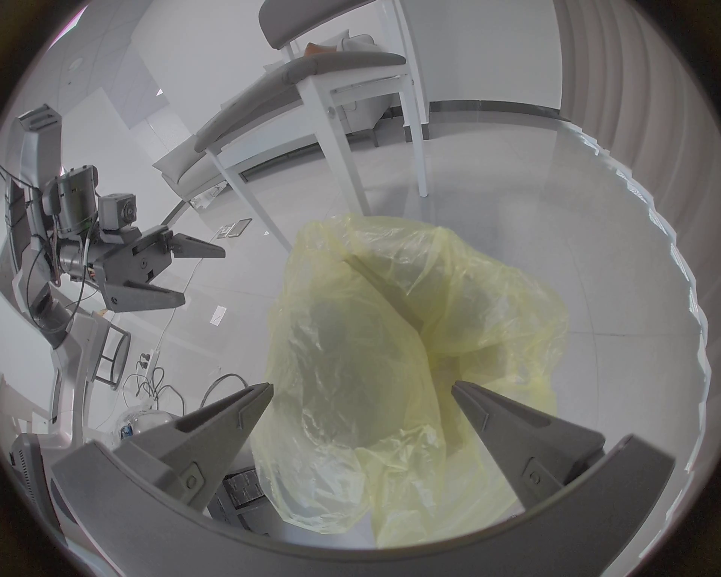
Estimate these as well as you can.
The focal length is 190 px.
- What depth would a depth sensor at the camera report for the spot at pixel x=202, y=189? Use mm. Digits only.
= 1517
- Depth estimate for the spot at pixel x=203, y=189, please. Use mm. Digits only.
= 1522
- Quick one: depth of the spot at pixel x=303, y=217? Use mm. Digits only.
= 778
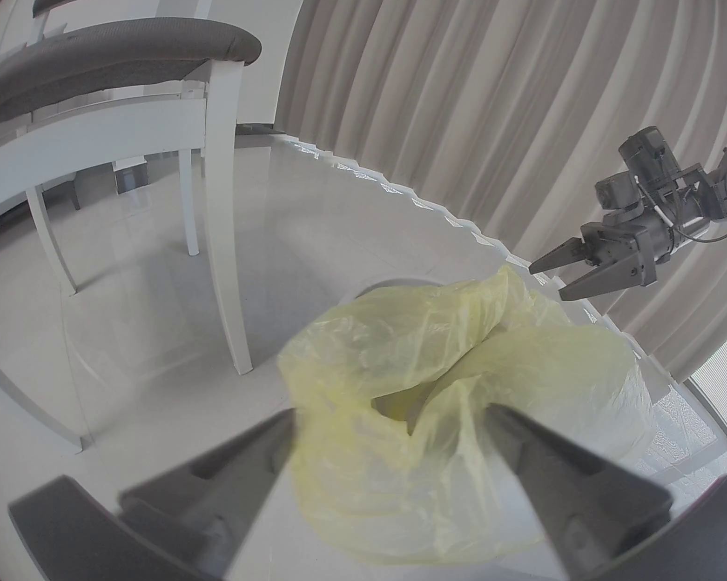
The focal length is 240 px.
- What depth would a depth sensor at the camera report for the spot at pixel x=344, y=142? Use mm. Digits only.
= 1451
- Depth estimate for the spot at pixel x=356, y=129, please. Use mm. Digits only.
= 1393
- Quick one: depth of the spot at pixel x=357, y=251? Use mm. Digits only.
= 762
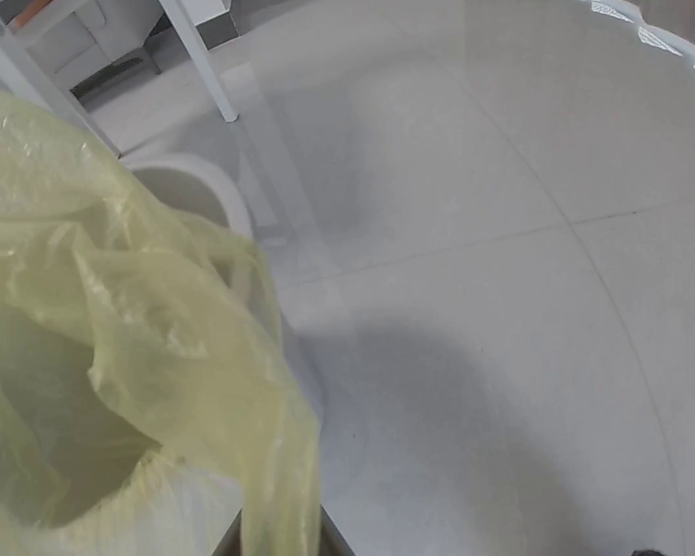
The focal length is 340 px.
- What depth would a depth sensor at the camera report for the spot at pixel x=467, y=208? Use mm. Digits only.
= 427
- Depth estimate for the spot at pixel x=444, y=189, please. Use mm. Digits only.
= 450
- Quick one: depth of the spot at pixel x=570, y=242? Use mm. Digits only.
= 379
